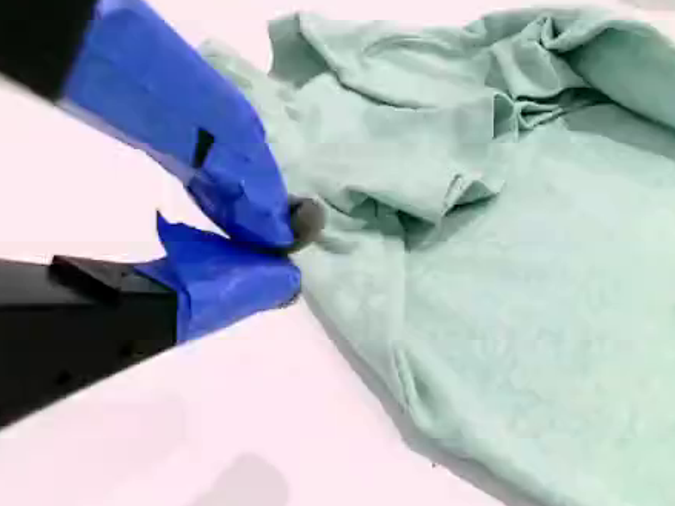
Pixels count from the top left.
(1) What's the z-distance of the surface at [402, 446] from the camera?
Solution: About 14.7 cm.
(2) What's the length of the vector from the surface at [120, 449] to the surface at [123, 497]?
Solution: About 1.5 cm.
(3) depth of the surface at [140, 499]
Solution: About 14.6 cm.
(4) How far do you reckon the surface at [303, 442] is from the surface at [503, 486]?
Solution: About 4.6 cm.
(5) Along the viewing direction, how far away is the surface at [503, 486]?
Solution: About 13.6 cm.
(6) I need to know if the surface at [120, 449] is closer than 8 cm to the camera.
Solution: No.
